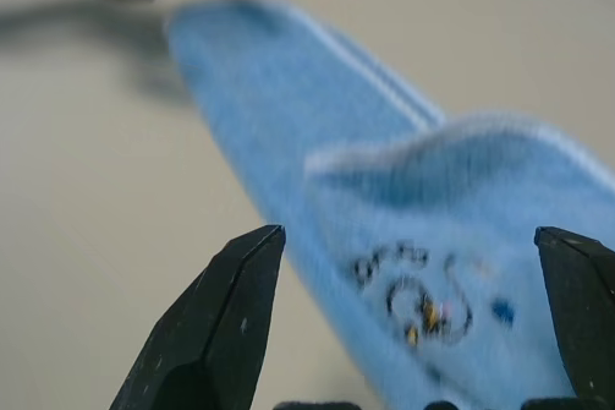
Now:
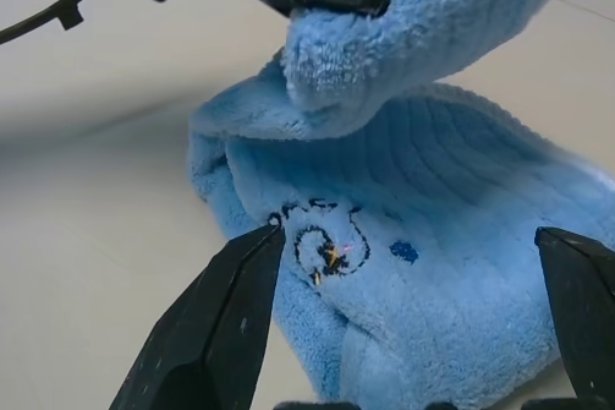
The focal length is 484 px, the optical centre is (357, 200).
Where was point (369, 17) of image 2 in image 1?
moved
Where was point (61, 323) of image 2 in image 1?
[134, 343]
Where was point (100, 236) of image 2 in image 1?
[165, 250]
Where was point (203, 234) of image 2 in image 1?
hidden
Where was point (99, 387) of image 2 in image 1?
out of view
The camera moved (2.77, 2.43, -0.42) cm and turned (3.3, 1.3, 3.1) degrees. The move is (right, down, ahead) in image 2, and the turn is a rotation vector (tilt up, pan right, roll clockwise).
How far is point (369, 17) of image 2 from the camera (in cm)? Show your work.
In image 1: it moved, so can't triangulate
Depth: about 14.3 cm
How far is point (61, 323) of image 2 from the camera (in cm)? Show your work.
In image 1: (134, 343)
Lens distortion: small
With the camera's turn undone = (134, 343) rotated by (-3.3, -1.3, -3.1) degrees = (125, 388)
Parallax in y = 388 - 323 = 65 px
Pixels from centre = 388 - 200 = 188 px
Depth = (focal length * move down - pixels from centre * move ahead) / parallax = (484 * 2.43 - 188 * (-0.42)) / 65 = (1176.12 - (-78.96)) / 65 = 1255.08 / 65 = 19.3 cm
